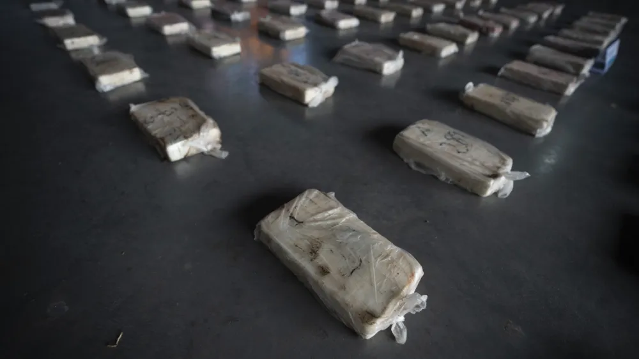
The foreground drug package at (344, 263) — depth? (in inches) The depth of the foreground drug package at (344, 263) is 18.1 in.
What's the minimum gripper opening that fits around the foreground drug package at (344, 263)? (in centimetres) The real width of the foreground drug package at (344, 263) is roughly 9.2 cm.
